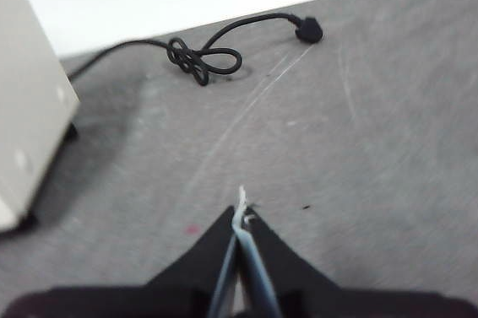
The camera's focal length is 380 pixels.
**Question:** In the direction the gripper is pointing, how far off is the oven @ (x=6, y=101) in inches? No need to be exact.
**Answer:** 8 in

**Question:** For the oven @ (x=6, y=101), what's the left/right correction for the gripper in inches? No need to be exact.
**Answer:** Left 8 in

